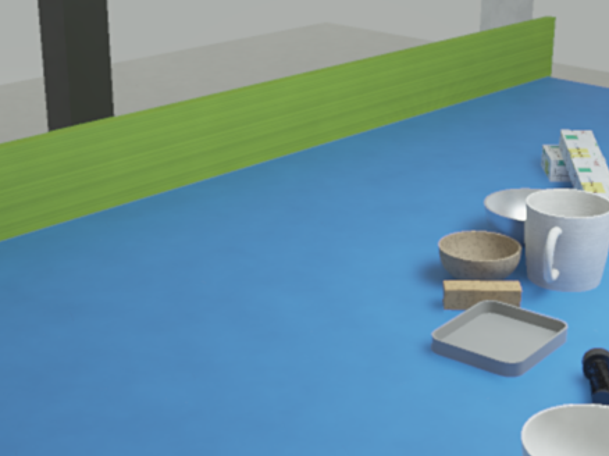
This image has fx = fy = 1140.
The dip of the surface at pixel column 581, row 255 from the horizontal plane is 85 degrees.
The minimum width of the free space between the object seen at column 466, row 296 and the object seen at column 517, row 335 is 7 millimeters.
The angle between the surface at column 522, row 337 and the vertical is 90 degrees.
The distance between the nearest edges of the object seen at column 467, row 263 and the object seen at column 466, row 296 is 19 millimeters.
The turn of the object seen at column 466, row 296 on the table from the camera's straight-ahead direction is 87 degrees.
